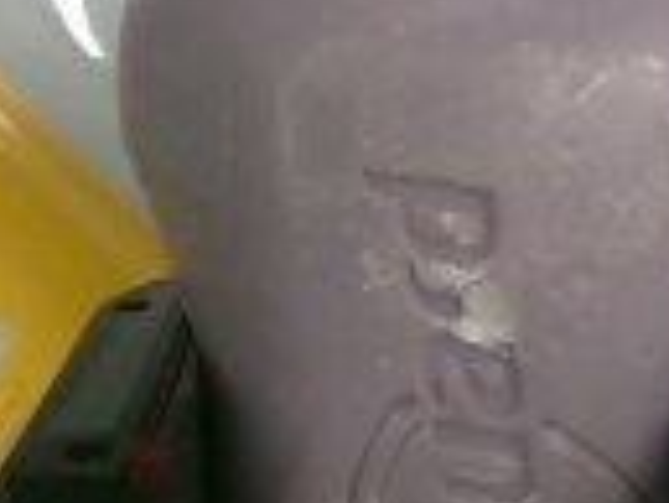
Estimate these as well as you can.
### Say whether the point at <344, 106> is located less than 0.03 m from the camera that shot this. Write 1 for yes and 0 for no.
0

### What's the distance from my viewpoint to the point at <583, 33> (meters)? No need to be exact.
Around 0.07 m.

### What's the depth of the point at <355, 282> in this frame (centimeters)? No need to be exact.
It's roughly 7 cm from the lens.

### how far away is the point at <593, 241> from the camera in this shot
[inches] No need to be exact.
Roughly 3 in from the viewpoint.

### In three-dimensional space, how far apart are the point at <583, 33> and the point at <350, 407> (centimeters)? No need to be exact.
Just about 3 cm.

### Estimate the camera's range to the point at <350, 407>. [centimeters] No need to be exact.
The depth is 7 cm.

